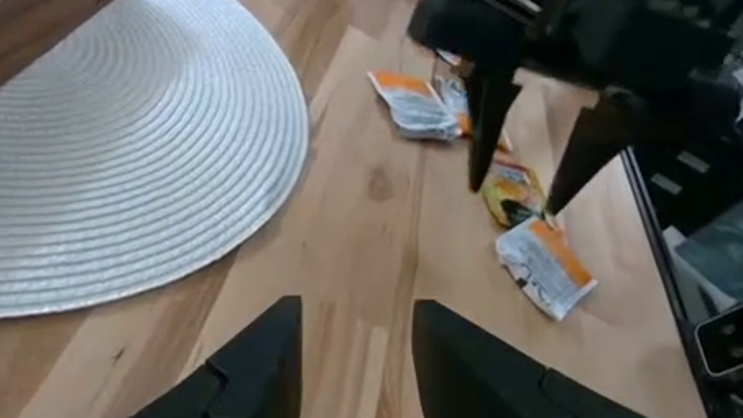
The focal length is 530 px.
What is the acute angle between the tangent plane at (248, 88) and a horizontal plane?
approximately 1 deg
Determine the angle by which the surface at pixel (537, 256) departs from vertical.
approximately 88 deg
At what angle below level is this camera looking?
approximately 37 deg
